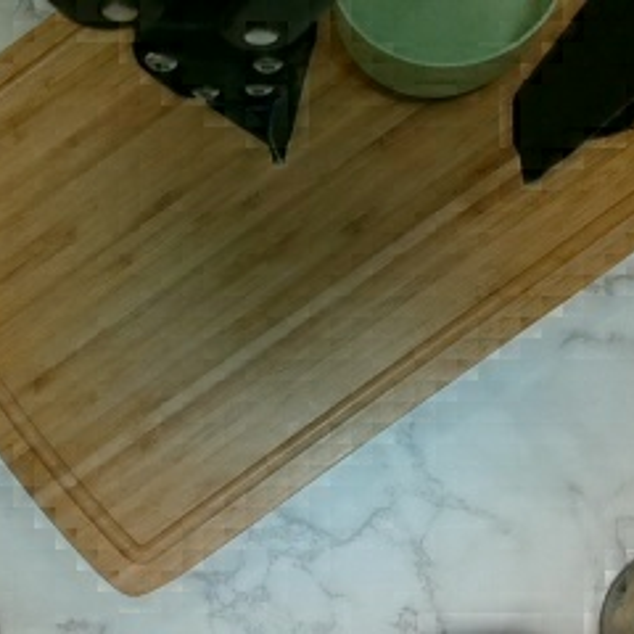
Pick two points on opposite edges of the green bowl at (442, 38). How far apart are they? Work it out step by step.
Physical size ≈ 8.3 cm
Edge pixels: (347, 48), (524, 48)
Apparent size = 524 − 347 = 177 px
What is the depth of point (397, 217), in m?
0.42
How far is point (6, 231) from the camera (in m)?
0.45
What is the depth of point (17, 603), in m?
0.44
